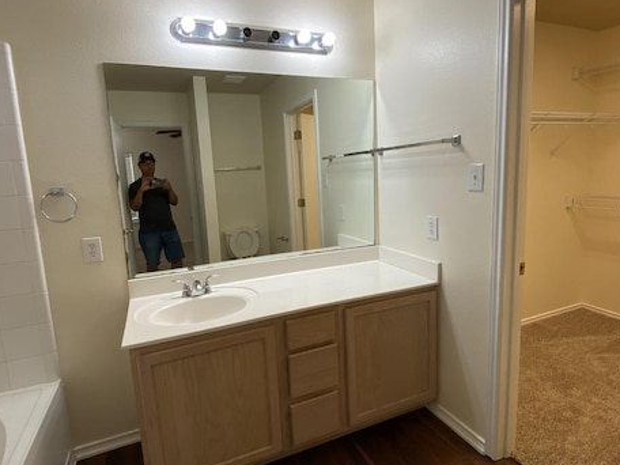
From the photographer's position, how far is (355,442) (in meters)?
1.89

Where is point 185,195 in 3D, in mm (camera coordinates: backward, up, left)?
(-1895, 197, 651)

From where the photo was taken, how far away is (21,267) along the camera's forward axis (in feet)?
5.26

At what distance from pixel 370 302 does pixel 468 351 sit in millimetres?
537

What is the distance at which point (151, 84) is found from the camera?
5.72 ft

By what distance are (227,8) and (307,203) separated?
111 centimetres

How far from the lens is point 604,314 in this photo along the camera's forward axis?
3205 mm

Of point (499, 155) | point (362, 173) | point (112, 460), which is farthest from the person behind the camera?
point (362, 173)

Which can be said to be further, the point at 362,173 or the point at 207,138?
the point at 362,173

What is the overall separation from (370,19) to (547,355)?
98.2 inches

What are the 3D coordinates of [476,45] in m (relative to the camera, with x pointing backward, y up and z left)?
(-1.55, 0.79, -0.70)

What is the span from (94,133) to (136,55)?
42cm

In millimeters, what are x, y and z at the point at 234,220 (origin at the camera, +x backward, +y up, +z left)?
(-2020, 67, 420)

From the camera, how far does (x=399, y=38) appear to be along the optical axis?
6.52 feet

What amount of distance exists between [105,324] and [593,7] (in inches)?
139

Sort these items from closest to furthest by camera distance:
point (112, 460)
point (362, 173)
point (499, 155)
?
point (499, 155) < point (112, 460) < point (362, 173)

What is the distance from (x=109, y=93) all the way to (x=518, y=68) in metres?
1.75

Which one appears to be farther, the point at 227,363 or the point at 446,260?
the point at 446,260

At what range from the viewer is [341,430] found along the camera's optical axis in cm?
178

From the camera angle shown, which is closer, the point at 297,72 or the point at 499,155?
the point at 499,155

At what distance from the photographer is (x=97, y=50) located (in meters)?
1.60

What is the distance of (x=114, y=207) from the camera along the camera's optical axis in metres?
1.72

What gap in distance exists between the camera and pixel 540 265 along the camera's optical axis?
3093 mm
